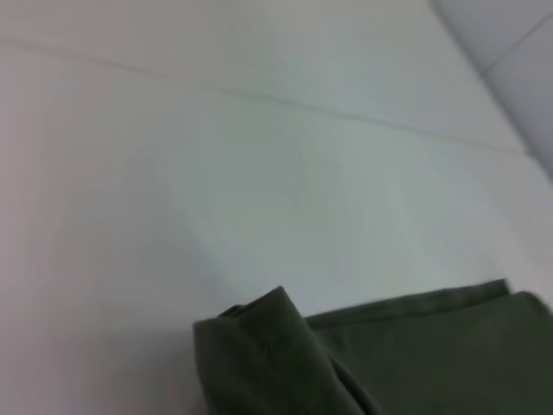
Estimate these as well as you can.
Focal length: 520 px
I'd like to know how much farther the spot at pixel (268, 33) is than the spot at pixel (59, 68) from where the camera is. 22.1 centimetres
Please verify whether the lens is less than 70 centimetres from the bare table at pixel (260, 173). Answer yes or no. yes
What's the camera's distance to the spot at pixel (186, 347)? 30.1 centimetres
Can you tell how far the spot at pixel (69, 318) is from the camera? 27.1 centimetres
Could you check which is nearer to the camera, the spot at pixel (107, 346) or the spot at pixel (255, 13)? the spot at pixel (107, 346)
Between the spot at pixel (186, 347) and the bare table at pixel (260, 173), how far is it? 17.7 centimetres
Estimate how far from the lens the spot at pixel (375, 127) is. 61.4 centimetres
